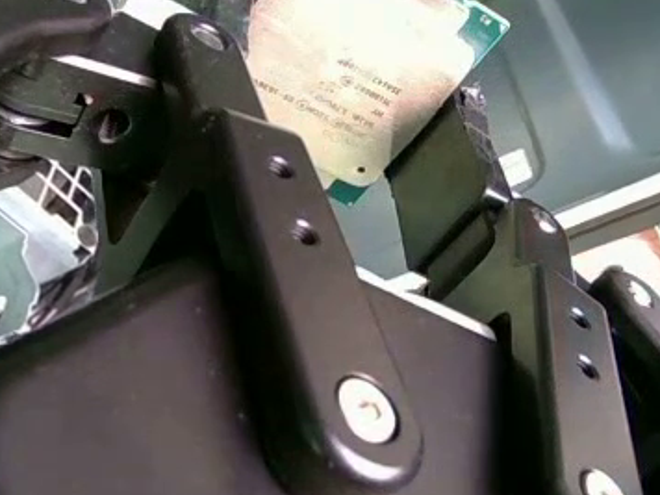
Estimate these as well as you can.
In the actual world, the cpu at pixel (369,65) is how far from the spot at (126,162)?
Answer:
I get 54 millimeters.
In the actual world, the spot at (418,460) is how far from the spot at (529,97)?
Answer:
I get 232 millimeters.
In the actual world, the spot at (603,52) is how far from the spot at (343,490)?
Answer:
I get 251 millimeters.
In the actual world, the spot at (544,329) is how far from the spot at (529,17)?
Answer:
I get 245 millimeters.
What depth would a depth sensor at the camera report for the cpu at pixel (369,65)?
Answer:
The cpu at pixel (369,65) sits about 147 millimeters away.
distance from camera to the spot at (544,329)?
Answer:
98 millimeters, roughly.
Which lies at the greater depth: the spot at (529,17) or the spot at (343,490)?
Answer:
It would be the spot at (529,17).
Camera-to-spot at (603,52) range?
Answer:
Roughly 276 millimeters from the viewpoint.
